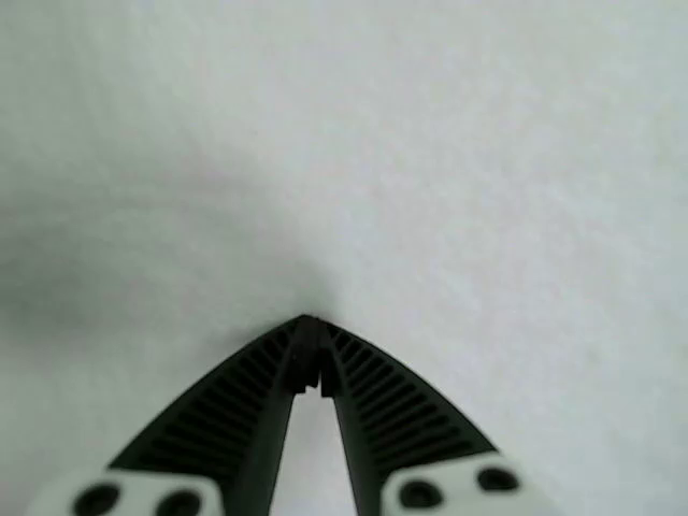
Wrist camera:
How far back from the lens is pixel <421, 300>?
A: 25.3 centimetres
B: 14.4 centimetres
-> B
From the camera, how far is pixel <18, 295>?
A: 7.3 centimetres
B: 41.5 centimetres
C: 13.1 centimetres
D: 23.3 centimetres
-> C
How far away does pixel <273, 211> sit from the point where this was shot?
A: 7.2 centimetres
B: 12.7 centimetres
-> B
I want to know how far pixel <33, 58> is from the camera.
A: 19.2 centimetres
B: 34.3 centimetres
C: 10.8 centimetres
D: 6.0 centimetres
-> C
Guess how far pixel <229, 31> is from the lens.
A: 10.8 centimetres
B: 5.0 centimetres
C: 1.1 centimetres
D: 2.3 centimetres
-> A
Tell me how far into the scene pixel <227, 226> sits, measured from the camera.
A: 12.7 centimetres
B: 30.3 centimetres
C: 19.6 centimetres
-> A
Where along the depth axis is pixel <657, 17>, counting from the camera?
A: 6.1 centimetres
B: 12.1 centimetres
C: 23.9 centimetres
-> B
